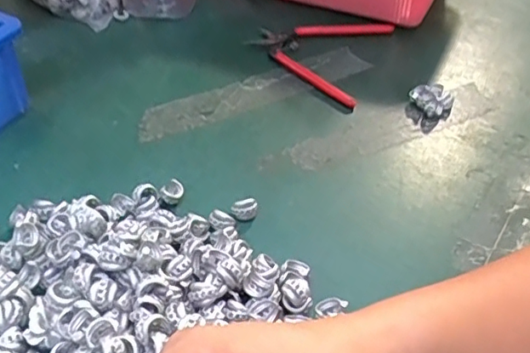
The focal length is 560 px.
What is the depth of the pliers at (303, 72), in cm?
54.5
